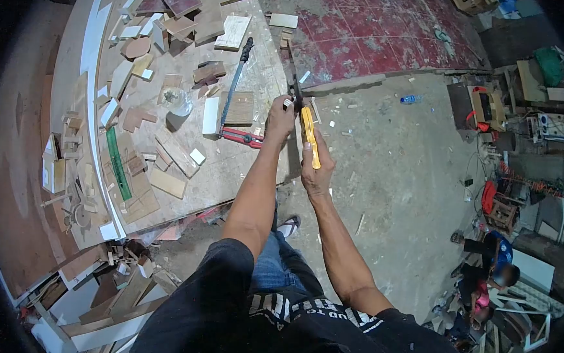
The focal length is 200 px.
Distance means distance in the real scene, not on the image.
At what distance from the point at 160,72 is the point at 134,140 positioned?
0.235 m

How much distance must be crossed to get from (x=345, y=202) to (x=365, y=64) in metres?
0.988

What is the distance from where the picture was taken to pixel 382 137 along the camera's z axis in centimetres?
132.4

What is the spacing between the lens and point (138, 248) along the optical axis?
1144mm

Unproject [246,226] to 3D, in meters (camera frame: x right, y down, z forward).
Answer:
(-0.060, 0.085, 0.328)

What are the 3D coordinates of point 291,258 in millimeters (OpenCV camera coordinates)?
(39, 367, 846)

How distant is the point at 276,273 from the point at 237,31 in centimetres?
78.6

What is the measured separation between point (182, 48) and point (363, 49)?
45.71 inches

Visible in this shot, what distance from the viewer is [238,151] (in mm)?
554

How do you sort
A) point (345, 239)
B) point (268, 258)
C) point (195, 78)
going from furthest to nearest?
point (268, 258) → point (195, 78) → point (345, 239)

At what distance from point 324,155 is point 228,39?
45.4cm

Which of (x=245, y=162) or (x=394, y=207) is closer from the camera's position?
(x=245, y=162)

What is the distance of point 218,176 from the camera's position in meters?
0.557

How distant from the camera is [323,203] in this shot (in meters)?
0.420

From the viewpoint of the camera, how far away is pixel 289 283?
57.2 centimetres

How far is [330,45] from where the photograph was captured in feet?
3.541

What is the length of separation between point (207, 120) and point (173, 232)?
439 millimetres

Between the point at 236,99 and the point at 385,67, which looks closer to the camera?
the point at 236,99

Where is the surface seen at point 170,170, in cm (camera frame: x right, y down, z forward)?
(-33.8, -2.0, 53.9)

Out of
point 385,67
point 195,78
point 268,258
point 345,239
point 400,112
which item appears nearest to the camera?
point 345,239

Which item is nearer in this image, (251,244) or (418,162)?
(251,244)

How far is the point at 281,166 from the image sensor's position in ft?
1.884

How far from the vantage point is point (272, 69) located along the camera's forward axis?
53.1 cm
